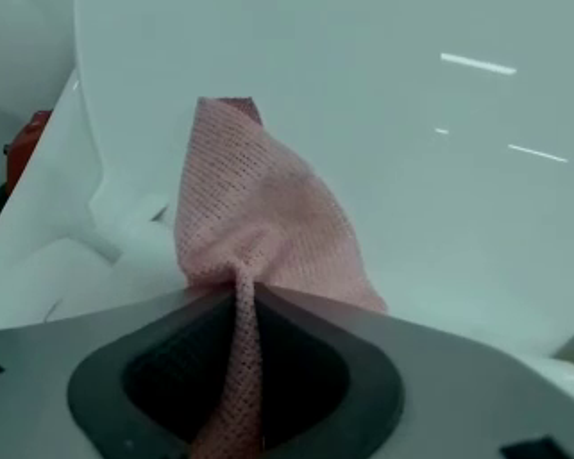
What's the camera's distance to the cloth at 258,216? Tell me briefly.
Estimated at 11.7 centimetres.
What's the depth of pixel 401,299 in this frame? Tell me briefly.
Depth: 12.4 centimetres.
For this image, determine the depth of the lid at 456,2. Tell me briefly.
It's 6.7 centimetres away.
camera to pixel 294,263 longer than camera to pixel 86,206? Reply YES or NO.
NO
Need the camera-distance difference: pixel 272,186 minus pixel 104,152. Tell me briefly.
Something like -2.1 centimetres.
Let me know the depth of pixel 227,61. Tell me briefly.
Its depth is about 10.0 centimetres.
